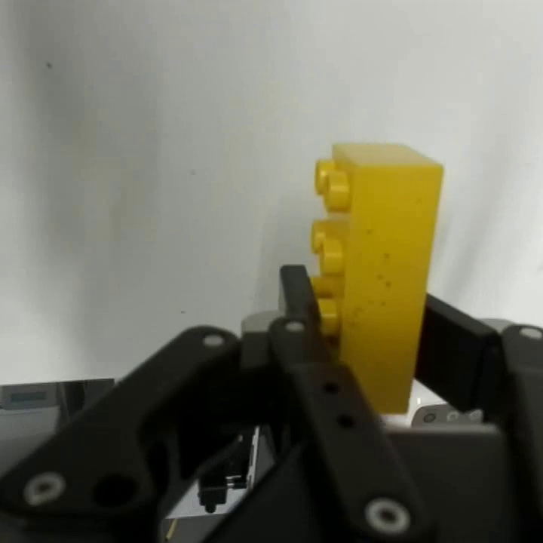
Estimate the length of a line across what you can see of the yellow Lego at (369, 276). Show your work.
True span ≈ 2.5 cm
Endpoints: (319, 269), (427, 284)
Span in the image = √((427 − 319)² + (284 − 269)²) = 109 px
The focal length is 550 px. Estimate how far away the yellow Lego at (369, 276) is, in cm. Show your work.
Distance from the camera = focal length × true span / span in the image = 550 × 2.5 / 109 = 12.6 cm
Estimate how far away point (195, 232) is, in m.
0.23
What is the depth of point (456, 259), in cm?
25.1
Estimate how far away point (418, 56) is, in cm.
20.0
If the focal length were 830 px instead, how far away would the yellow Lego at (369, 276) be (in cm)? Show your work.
Distance from the camera = focal length × true span / span in the image = 830 × 2.5 / 109 = 19.0 cm
